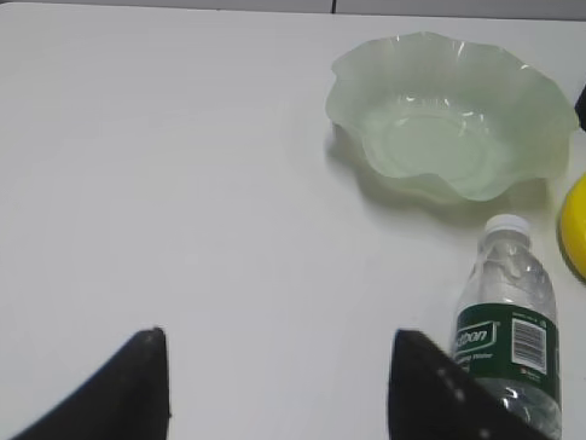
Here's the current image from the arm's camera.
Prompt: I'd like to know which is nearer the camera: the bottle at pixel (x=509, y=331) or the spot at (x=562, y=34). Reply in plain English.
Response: Pretty sure it's the bottle at pixel (x=509, y=331).

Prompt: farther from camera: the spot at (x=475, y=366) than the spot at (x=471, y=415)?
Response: yes

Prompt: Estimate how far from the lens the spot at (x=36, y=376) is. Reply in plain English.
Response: Around 36.4 cm.

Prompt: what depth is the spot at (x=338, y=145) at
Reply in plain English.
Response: 53.7 cm.

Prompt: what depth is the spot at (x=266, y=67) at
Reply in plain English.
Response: 61.3 cm.

